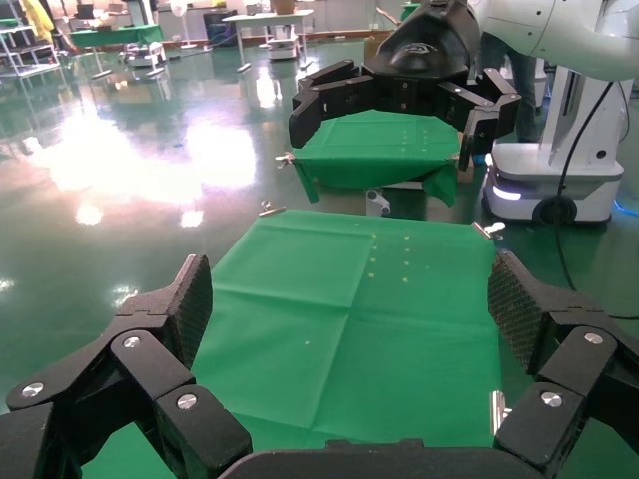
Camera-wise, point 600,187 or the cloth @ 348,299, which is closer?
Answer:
The cloth @ 348,299.
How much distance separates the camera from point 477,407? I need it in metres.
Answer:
Around 0.72 m.
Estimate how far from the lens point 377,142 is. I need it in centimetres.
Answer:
Around 215 cm.
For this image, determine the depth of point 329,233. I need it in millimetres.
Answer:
Around 1215 mm.
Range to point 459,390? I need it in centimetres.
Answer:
Around 75 cm.
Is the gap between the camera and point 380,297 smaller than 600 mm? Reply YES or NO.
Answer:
NO.
